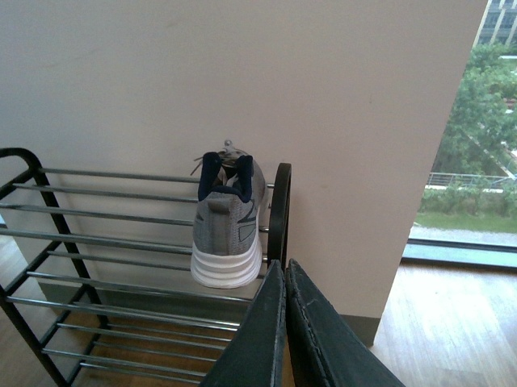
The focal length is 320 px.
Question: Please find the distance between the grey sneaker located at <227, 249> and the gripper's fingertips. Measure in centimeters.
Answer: The grey sneaker located at <227, 249> is located 23.8 centimeters from the end effector's fingertips.

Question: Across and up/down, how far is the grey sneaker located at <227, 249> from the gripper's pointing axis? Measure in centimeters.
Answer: To center the grey sneaker located at <227, 249> on the tool axis, the gripper moves 4.1 centimeters left and 14.4 centimeters down.

